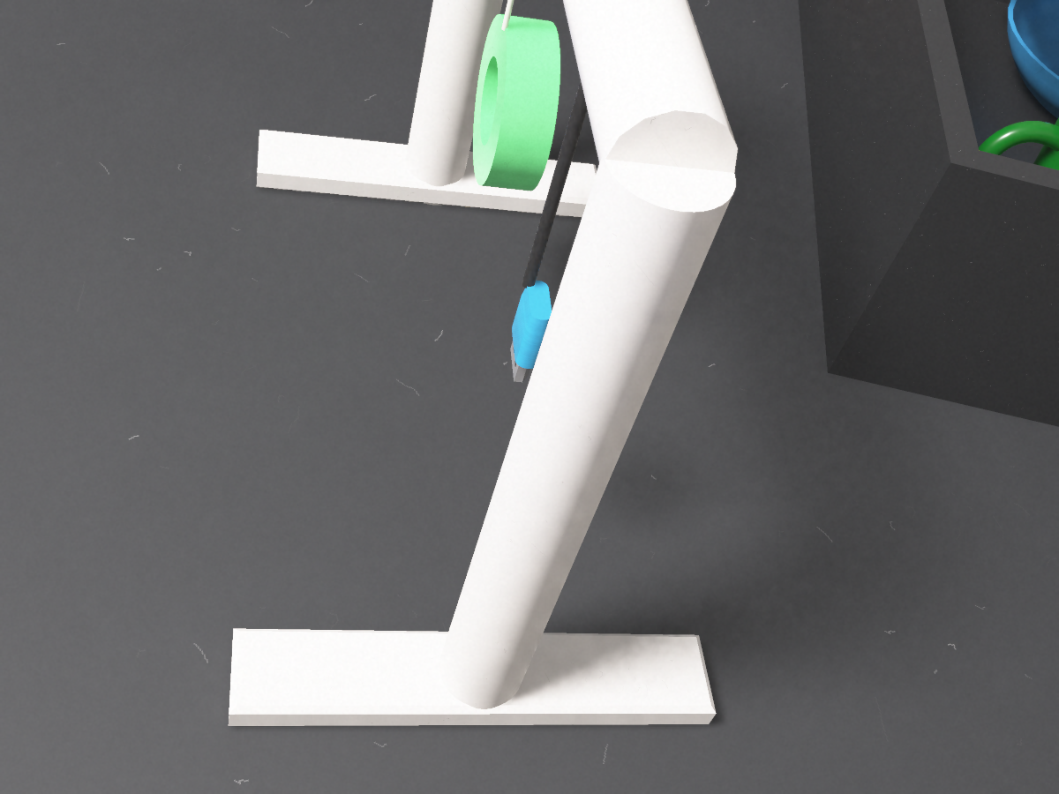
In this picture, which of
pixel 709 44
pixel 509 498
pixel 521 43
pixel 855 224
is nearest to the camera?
pixel 509 498

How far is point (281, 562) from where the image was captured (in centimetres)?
43.2

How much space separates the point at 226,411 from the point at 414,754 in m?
0.15

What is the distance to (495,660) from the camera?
1.234 feet

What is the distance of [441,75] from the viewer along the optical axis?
1.715ft

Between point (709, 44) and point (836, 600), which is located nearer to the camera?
point (836, 600)

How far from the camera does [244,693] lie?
0.39 meters

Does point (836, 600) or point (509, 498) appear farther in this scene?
point (836, 600)

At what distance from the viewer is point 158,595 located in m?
0.41

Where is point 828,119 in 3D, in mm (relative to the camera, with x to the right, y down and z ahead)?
(156, -145, 647)

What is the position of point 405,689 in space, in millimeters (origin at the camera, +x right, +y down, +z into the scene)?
(-40, 94, 398)

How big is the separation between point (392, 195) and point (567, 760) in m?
0.28

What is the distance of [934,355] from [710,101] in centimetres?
32.6

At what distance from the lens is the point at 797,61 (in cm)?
72.8

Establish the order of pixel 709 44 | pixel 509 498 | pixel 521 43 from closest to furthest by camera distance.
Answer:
pixel 509 498 → pixel 521 43 → pixel 709 44

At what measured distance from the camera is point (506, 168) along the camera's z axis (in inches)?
17.29

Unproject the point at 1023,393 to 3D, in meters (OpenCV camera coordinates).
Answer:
(0.220, -0.002, 0.552)

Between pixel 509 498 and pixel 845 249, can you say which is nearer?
pixel 509 498

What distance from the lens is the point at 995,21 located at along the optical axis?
2.647 feet

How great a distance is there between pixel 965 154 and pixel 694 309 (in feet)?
0.46

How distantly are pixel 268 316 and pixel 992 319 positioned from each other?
0.30 m

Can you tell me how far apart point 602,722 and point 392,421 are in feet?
0.47

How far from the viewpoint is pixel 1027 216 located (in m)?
0.48
